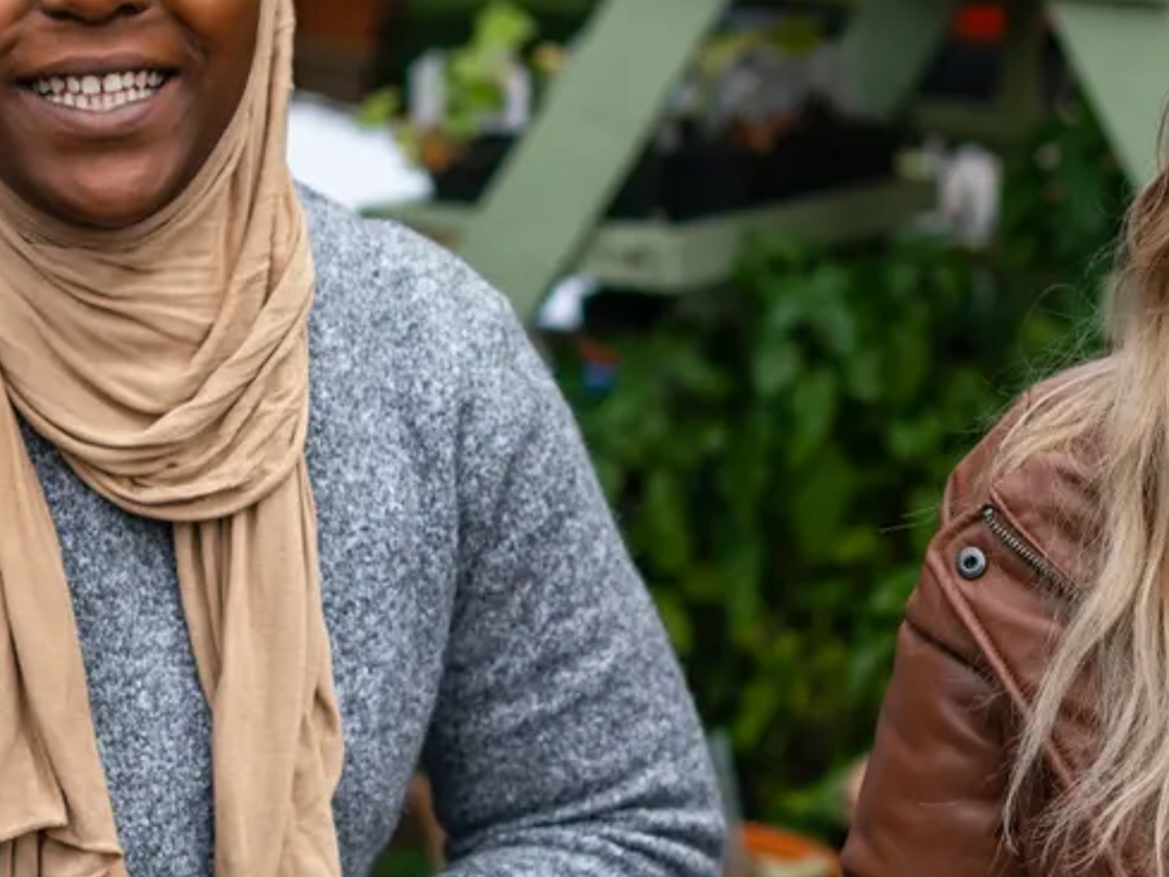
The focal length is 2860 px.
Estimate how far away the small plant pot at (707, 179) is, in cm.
416.8
